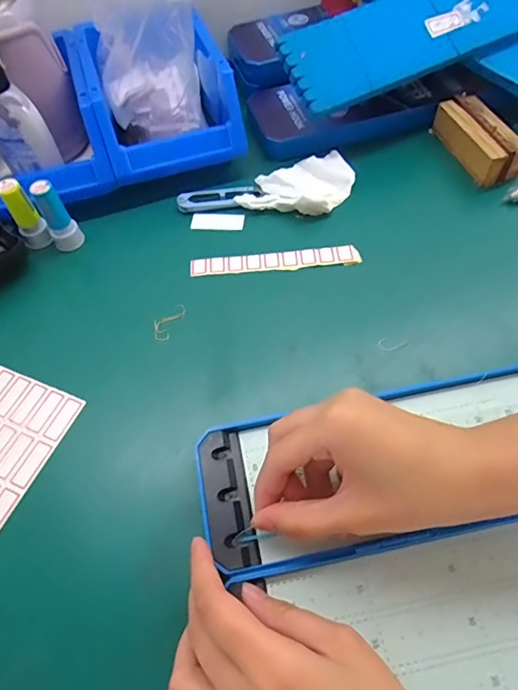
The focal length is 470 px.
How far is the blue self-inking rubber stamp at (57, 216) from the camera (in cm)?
38.5
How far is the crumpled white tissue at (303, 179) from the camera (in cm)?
41.8
